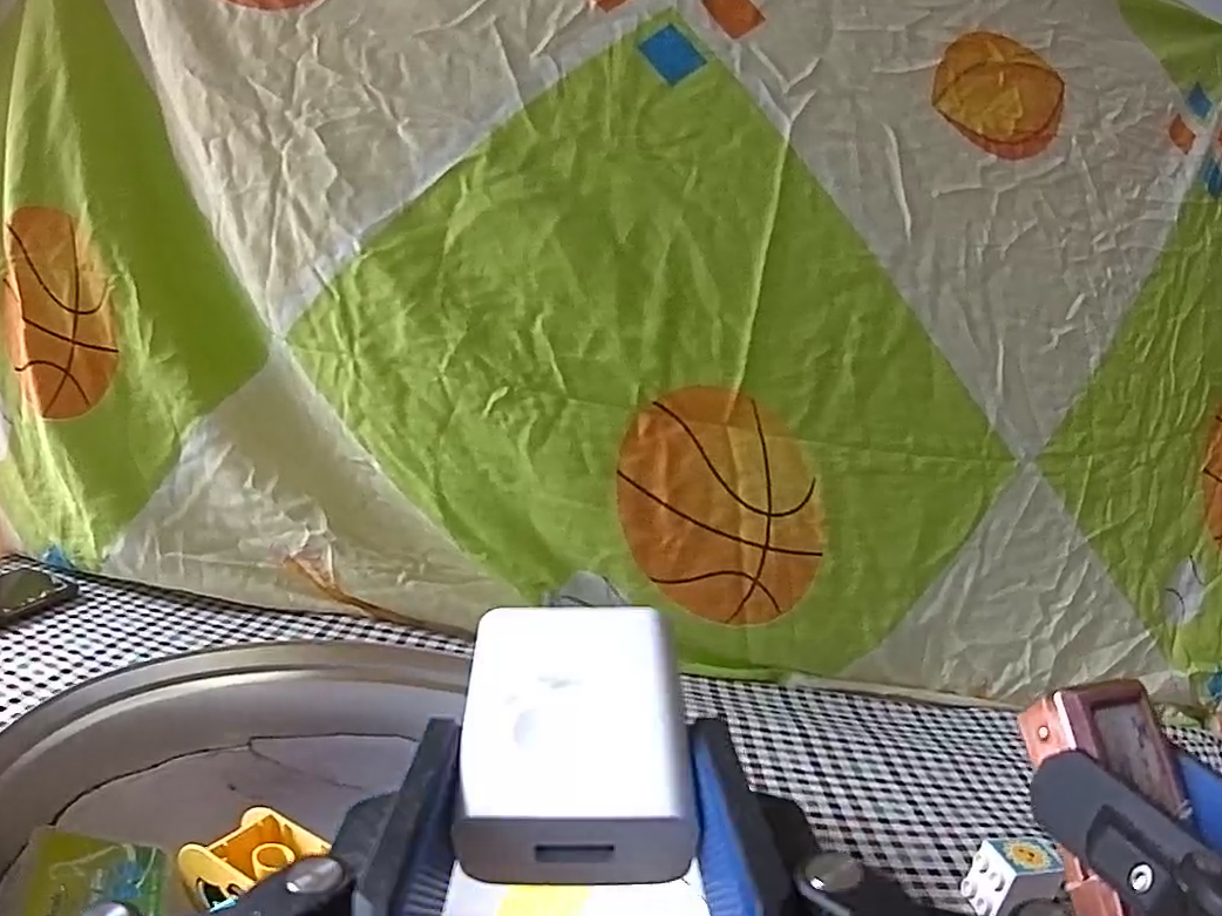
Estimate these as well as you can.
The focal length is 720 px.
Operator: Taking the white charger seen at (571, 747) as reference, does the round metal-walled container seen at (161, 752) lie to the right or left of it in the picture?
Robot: left
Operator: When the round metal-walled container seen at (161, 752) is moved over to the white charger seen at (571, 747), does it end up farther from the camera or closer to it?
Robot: closer
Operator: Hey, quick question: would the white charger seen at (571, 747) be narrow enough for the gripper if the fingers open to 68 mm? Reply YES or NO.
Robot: YES
